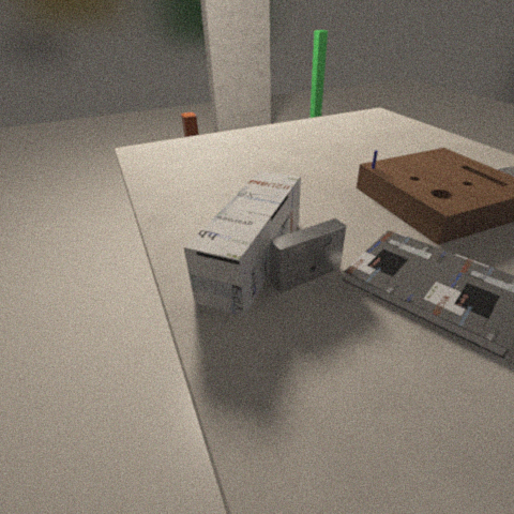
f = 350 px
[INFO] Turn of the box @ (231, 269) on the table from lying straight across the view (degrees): 67 deg
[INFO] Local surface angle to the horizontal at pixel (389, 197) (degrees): 90 deg
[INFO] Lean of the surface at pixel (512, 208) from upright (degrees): 0 deg
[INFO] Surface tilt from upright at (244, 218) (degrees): 90 deg
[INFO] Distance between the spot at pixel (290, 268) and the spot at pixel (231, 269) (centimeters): 7.7 centimetres
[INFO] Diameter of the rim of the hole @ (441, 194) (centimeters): 2.9 centimetres
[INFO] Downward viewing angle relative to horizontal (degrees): 37 deg
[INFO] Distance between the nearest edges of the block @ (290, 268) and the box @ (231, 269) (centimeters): 0.7 centimetres
